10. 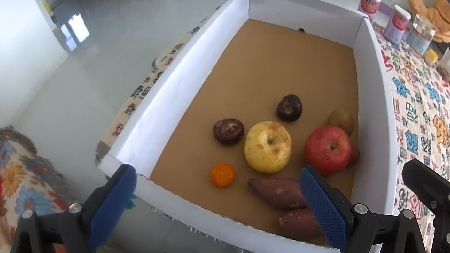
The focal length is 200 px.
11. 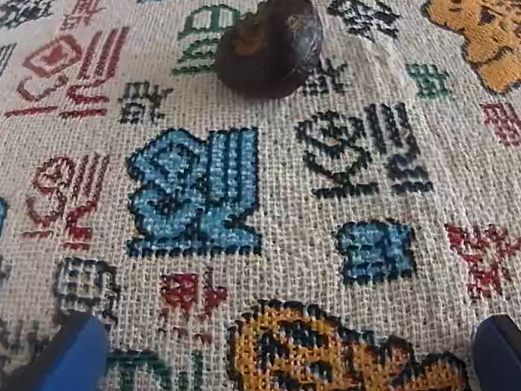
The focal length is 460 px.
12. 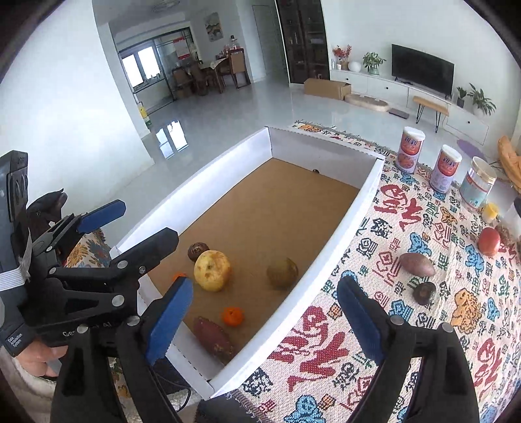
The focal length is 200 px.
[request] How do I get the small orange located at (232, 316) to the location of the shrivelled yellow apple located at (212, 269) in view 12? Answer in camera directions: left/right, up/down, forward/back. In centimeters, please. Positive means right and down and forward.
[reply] [-3, -7, 3]
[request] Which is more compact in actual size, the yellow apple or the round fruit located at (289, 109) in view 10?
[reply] round fruit
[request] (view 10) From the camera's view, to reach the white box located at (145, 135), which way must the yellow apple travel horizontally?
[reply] left
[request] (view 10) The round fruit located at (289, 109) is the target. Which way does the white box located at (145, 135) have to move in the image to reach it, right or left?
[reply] right
